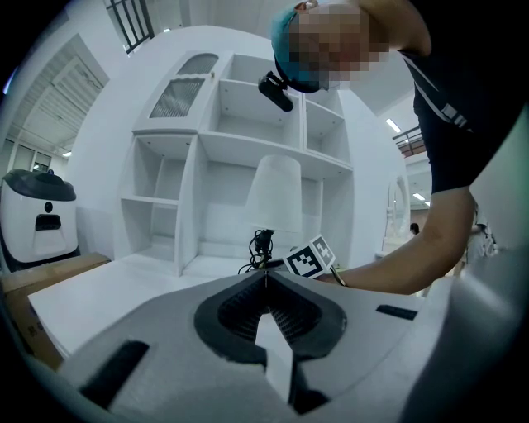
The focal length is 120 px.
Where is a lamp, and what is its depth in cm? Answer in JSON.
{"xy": [276, 194], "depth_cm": 25.8}
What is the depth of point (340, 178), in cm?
59.2
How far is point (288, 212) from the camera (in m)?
0.260
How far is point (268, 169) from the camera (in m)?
0.270
